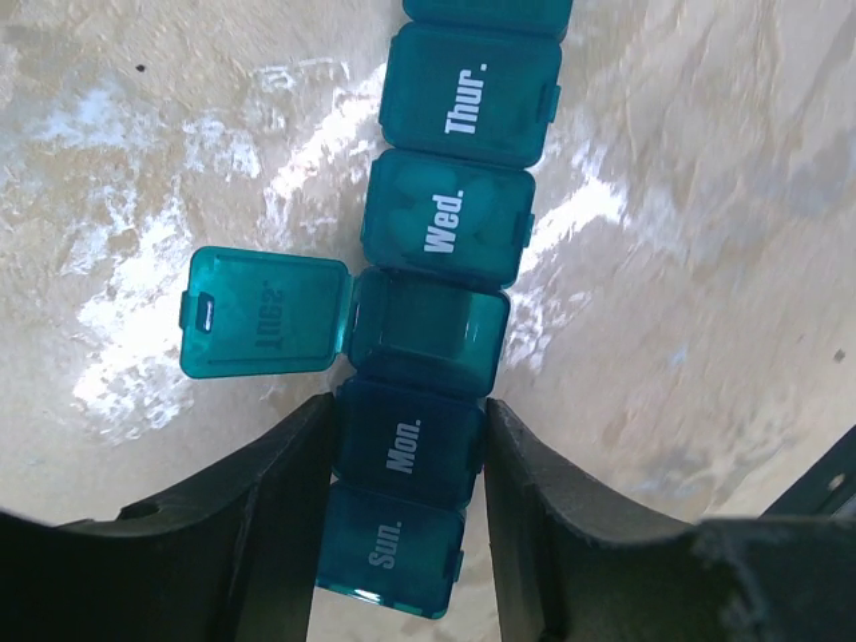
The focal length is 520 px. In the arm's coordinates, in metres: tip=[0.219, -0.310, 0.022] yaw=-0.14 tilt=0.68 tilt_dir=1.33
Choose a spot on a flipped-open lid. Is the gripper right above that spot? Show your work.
Flipped-open lid: pixel (265, 314)
Where the gripper would land: (407, 411)
Offset right in the image ≈ -0.035 m
Offset up in the image ≈ 0.030 m
Image right, in the arm's axes = (cos(yaw), sin(yaw)) = (cos(-0.14), sin(-0.14)) = (0.990, -0.140)
Image up, in the arm's axes = (-sin(yaw), cos(yaw)) = (0.140, 0.990)
Move = offset right × image right + offset up × image up = -0.035 × (0.990, -0.140) + 0.030 × (0.140, 0.990) = (-0.030, 0.035) m
Goal = tip + move = (0.219, -0.310) + (-0.030, 0.035) = (0.189, -0.275) m
Length of the move = √((-0.030)² + 0.035²) = 0.046 m
Lined up (within 0.02 m)? 0.046 ≥ 0.02, so no
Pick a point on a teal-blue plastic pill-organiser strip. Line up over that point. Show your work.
Teal-blue plastic pill-organiser strip: pixel (448, 226)
Where the gripper would land: (407, 411)
Offset right in the image ≈ 0.010 m
Offset up in the image ≈ 0.052 m
Image right, in the arm's axes = (cos(yaw), sin(yaw)) = (cos(-0.14), sin(-0.14)) = (0.990, -0.140)
Image up, in the arm's axes = (-sin(yaw), cos(yaw)) = (0.140, 0.990)
Move = offset right × image right + offset up × image up = 0.010 × (0.990, -0.140) + 0.052 × (0.140, 0.990) = (0.017, 0.050) m
Goal = tip + move = (0.219, -0.310) + (0.017, 0.050) = (0.236, -0.260) m
Length of the move = √(0.017² + 0.050²) = 0.053 m
Lined up already (within 0.02 m)? 0.053 ≥ 0.02, so no
